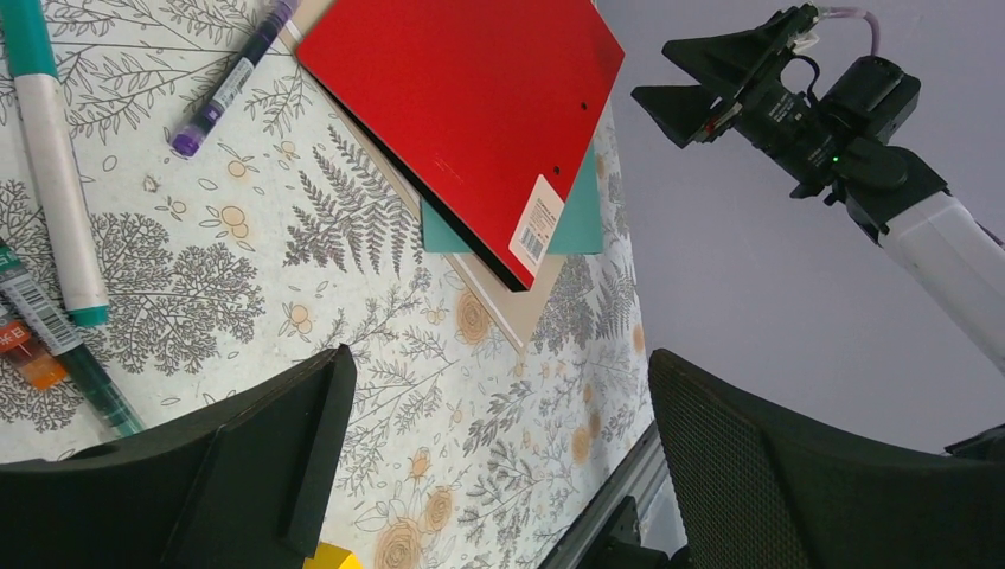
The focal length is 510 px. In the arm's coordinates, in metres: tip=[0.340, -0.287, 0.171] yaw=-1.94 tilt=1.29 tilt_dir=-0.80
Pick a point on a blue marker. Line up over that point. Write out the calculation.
Blue marker: pixel (30, 50)
Going straight down, the gripper lands at: (217, 364)
Error right in the image ≈ -0.084 m
Error up in the image ≈ 0.109 m
Image right, in the arm's axes = (cos(yaw), sin(yaw)) = (cos(-1.94), sin(-1.94)) = (-0.361, -0.933)
Image up, in the arm's axes = (-sin(yaw), cos(yaw)) = (0.933, -0.361)
Move = error right × image right + error up × image up = -0.084 × (-0.361, -0.933) + 0.109 × (0.933, -0.361) = (0.132, 0.039) m
New position = tip + move = (0.340, -0.287) + (0.132, 0.039) = (0.472, -0.248) m
Length of the move = √(0.132² + 0.039²) = 0.138 m
Lined up before the move (within 0.02 m)? 0.138 ≥ 0.02, so no
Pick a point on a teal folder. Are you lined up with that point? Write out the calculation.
Teal folder: pixel (577, 240)
Going straight down, the gripper lands at: (217, 364)
Error right in the image ≈ 0.317 m
Error up in the image ≈ 0.133 m
Image right, in the arm's axes = (cos(yaw), sin(yaw)) = (cos(-1.94), sin(-1.94)) = (-0.361, -0.933)
Image up, in the arm's axes = (-sin(yaw), cos(yaw)) = (0.933, -0.361)
Move = error right × image right + error up × image up = 0.317 × (-0.361, -0.933) + 0.133 × (0.933, -0.361) = (0.010, -0.344) m
New position = tip + move = (0.340, -0.287) + (0.010, -0.344) = (0.350, -0.631) m
Length of the move = √(0.010² + (-0.344)²) = 0.344 m
Lined up (within 0.02 m)? 0.344 ≥ 0.02, so no
